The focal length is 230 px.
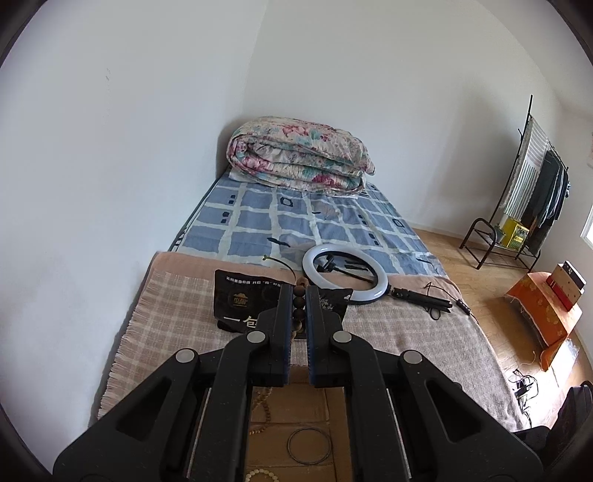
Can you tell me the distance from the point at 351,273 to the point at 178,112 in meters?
0.661

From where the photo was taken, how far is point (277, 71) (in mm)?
1213

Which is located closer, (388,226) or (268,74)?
(388,226)

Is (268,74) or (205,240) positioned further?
(268,74)

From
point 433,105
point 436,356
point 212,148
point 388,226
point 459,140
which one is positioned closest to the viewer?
point 436,356

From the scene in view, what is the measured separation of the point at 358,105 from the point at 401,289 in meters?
1.306

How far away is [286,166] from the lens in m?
1.082

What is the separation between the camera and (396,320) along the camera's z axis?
1.701 feet

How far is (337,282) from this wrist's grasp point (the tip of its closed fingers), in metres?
0.495

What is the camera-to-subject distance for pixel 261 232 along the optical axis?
75.7 centimetres

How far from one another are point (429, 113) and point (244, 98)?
1.380 m

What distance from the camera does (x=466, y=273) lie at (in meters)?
1.458

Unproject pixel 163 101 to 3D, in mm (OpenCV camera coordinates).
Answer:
(-292, -289, 373)

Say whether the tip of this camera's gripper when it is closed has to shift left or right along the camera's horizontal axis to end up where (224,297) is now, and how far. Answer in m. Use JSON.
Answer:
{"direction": "left", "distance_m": 0.124}

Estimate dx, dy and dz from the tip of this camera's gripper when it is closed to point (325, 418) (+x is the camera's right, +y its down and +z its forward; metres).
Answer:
(0.047, 0.273, 0.155)

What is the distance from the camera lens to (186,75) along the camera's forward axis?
0.430m

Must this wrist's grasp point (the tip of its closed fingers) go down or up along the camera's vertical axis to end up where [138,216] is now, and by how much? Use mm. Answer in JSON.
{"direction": "up", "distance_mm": 71}

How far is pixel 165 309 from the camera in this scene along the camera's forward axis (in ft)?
1.322

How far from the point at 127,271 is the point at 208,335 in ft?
0.700

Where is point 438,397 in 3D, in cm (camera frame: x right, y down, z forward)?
(4.3, 5.0, 4.5)

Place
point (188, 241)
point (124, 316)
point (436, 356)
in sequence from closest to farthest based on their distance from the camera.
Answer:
point (124, 316) < point (436, 356) < point (188, 241)

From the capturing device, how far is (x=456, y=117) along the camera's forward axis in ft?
4.503

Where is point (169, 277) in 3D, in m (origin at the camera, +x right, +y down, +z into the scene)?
(-0.298, 0.102, 0.468)

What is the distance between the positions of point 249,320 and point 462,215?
92.18 inches

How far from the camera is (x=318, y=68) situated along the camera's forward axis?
121.3 cm

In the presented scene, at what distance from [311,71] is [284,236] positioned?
1.181 meters

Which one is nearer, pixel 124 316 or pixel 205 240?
pixel 124 316
